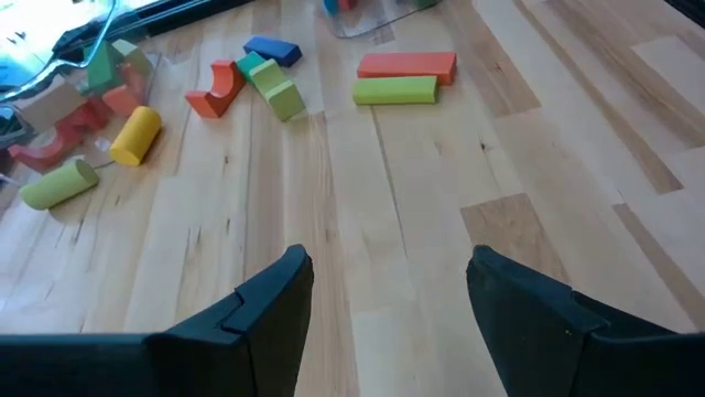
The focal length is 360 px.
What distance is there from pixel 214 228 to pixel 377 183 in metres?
0.141

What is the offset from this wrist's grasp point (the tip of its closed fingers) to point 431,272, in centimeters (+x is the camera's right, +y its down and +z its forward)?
(3.8, 2.6, 12.0)

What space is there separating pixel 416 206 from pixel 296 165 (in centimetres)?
11.6

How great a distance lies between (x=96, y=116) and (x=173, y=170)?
0.156m

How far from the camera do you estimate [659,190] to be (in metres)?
0.221

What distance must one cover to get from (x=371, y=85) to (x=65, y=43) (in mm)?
547

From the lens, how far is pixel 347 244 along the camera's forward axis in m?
0.257

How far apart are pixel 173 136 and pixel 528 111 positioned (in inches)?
13.83

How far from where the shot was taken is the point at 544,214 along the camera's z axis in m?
0.231

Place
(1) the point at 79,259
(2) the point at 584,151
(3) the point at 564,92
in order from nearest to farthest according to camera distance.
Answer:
1. (2) the point at 584,151
2. (3) the point at 564,92
3. (1) the point at 79,259

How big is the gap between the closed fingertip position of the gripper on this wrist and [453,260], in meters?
0.133

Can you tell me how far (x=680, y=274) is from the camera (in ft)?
0.633

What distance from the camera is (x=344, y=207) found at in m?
0.276

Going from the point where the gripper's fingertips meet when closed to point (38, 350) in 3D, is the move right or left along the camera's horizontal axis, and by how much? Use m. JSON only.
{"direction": "left", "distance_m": 0.042}

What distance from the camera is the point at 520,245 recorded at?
225 mm

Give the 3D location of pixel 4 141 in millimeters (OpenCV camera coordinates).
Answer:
(-435, -75, 437)

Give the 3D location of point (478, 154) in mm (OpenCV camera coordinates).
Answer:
(93, -36, 271)

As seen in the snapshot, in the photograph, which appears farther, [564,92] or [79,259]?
[79,259]

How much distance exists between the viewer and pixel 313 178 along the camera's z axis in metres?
0.301

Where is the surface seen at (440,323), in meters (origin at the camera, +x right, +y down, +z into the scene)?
(0.050, 0.072, 0.211)

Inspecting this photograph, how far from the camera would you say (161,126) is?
15.90 inches

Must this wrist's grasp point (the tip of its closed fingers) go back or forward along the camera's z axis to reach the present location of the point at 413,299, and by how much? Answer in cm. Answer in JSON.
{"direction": "forward", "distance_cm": 11.3}

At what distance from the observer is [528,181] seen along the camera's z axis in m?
0.248

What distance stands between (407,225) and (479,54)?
0.631ft

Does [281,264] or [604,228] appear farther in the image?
[604,228]

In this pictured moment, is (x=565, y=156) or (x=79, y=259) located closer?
(x=565, y=156)

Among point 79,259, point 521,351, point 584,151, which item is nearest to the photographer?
point 521,351
